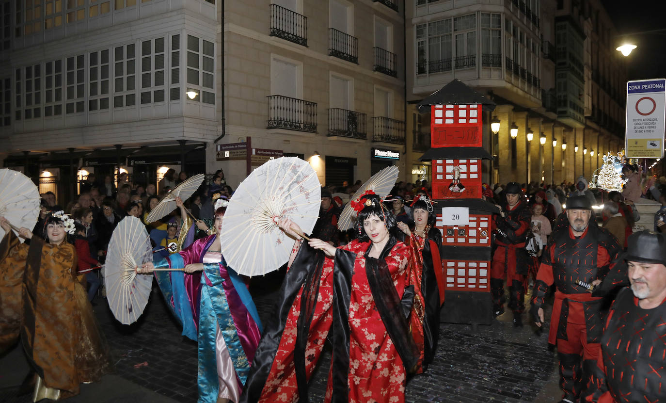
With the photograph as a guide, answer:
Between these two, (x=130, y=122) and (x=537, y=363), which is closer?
(x=537, y=363)

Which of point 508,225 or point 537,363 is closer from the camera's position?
point 537,363

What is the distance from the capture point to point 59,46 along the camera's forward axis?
60.8 feet

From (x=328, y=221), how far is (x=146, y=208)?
3.95 meters

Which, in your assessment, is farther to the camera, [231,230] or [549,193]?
[549,193]

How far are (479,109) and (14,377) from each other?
267 inches

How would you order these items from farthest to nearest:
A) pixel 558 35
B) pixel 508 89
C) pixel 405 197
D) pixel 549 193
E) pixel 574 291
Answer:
pixel 558 35 → pixel 508 89 → pixel 549 193 → pixel 405 197 → pixel 574 291

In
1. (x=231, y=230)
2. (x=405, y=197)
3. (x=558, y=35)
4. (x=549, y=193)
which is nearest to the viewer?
(x=231, y=230)

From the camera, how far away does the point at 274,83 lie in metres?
17.7

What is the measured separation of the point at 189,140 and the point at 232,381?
41.5 feet

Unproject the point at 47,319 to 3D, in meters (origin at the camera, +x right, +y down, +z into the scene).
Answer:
(-2.90, 1.20, 5.12)

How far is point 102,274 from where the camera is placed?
9.30 meters

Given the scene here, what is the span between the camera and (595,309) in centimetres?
445

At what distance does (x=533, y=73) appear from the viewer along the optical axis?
86.0 ft

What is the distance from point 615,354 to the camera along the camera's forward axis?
2.79m

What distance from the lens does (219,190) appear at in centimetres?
1114

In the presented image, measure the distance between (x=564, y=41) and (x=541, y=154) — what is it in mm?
8105

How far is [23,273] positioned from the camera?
5.25m

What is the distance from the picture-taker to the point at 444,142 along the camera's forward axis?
24.5ft

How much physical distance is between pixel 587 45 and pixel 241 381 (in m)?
42.9

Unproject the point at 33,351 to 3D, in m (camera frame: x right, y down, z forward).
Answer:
(-3.00, 1.50, 5.05)

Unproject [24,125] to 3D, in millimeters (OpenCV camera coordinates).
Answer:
(-12070, -2958, 19750)

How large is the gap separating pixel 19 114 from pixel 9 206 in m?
17.5
